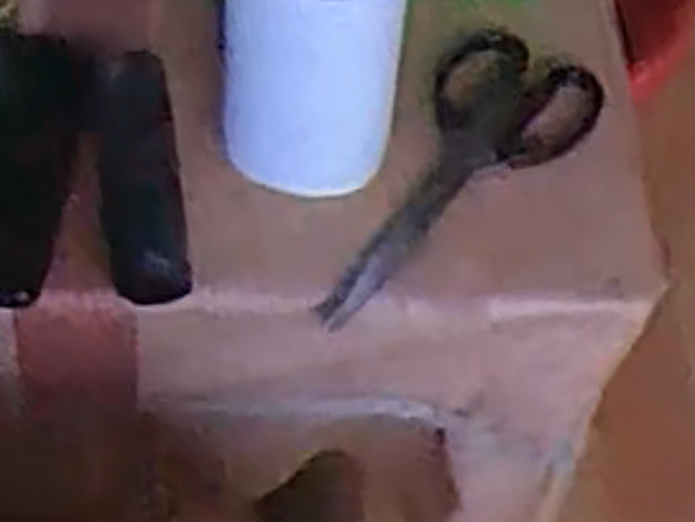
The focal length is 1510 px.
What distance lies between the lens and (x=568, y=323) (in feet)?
2.284

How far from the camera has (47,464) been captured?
76.4 centimetres

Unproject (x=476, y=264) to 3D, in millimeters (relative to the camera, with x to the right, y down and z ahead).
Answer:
(59, 2, 701)

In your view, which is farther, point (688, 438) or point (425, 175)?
point (688, 438)

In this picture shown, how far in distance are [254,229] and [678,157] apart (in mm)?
707

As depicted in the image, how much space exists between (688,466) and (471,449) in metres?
0.441

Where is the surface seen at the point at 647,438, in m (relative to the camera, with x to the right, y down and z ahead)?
(0.220, 0.130, 1.128)

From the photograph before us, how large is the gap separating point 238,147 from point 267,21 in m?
0.078

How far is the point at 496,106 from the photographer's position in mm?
739

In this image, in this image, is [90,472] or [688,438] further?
[688,438]

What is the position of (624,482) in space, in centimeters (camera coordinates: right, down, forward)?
(20.2, 16.2, 112.5)

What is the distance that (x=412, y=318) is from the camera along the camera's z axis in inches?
27.58

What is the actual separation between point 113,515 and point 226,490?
6.0 centimetres

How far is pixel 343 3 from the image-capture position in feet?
2.042

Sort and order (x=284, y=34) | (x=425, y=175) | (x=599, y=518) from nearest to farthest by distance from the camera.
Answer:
1. (x=284, y=34)
2. (x=425, y=175)
3. (x=599, y=518)

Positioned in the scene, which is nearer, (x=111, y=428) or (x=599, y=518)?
(x=111, y=428)

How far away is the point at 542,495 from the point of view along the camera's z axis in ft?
2.596

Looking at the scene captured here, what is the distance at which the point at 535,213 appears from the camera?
710mm

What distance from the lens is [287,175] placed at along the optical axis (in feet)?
2.289

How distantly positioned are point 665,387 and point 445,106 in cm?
47.0

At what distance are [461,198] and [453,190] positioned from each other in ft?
0.034

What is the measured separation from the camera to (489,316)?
27.43 inches

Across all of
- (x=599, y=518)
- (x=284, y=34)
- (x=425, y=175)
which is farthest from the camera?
(x=599, y=518)
